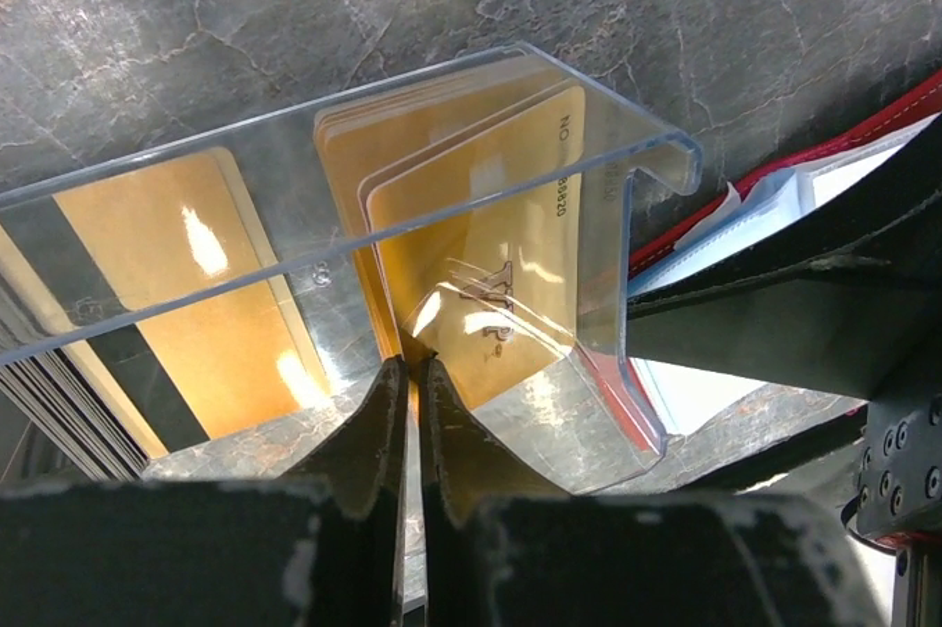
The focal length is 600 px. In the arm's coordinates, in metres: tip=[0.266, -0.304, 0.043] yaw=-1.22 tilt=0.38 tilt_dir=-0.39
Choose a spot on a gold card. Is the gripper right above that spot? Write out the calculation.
Gold card: at (480, 269)
Where the gripper would land: (388, 303)
Offset right in the picture ≈ 0.015 m
Offset up in the picture ≈ 0.029 m
Picture right, in the arm's axes = (cos(yaw), sin(yaw)) = (cos(-1.22), sin(-1.22)) = (0.344, -0.939)
Picture up, in the arm's axes = (-sin(yaw), cos(yaw)) = (0.939, 0.344)
Move = offset right × picture right + offset up × picture up = 0.015 × (0.344, -0.939) + 0.029 × (0.939, 0.344) = (0.032, -0.004) m
Target = tip + move = (0.266, -0.304) + (0.032, -0.004) = (0.298, -0.308) m
Distance to move = √(0.032² + (-0.004)²) = 0.032 m
Lined up (within 0.02 m)? 0.032 ≥ 0.02, so no
